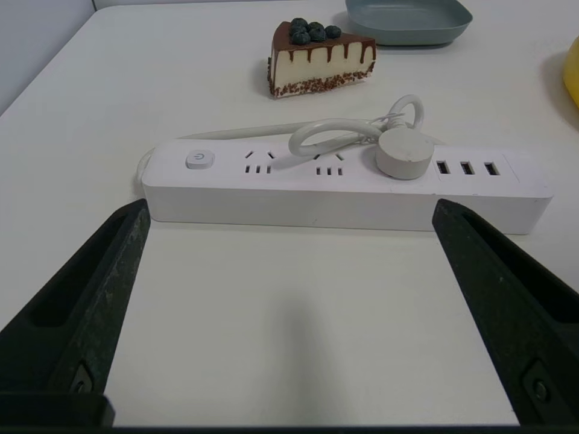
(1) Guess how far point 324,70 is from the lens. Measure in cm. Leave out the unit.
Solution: 34.7
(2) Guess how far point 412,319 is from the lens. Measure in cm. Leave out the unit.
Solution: 19.9
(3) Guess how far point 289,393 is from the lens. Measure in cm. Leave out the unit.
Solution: 17.1
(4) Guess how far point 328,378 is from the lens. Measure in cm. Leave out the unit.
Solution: 17.7
